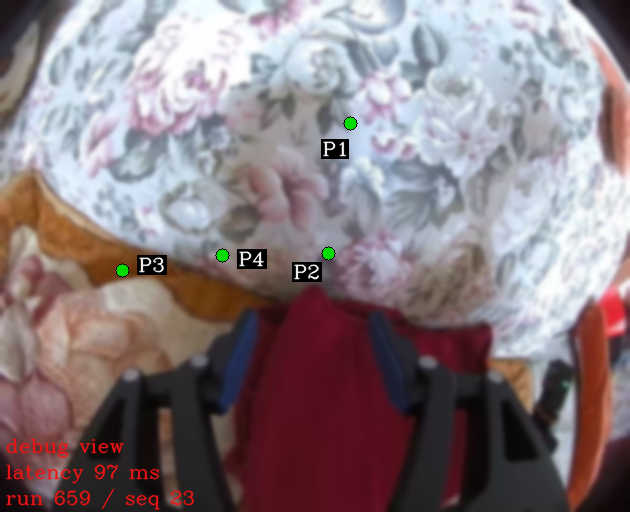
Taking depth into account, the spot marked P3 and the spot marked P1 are 26cm apart.
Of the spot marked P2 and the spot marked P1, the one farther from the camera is the spot marked P2.
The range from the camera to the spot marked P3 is 20cm.
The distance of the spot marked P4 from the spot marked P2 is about 10cm.
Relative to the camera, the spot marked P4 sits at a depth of 22cm.
